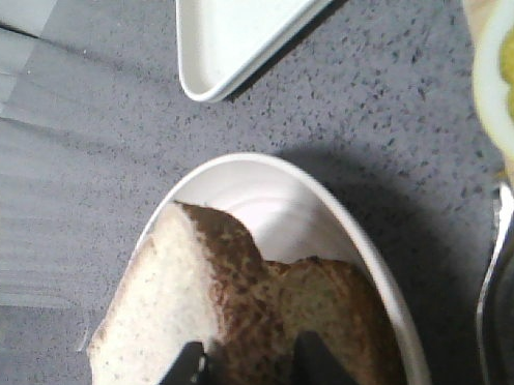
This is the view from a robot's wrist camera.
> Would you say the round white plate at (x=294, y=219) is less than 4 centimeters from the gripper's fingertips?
No.
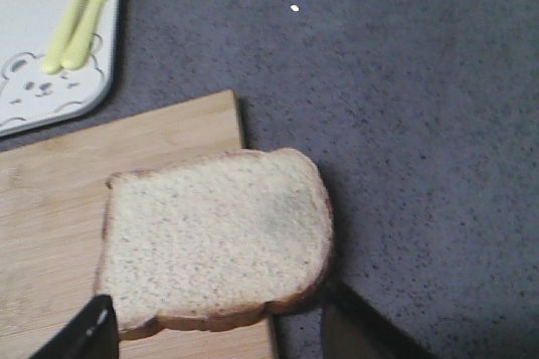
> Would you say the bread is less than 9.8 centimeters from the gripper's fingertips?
No.
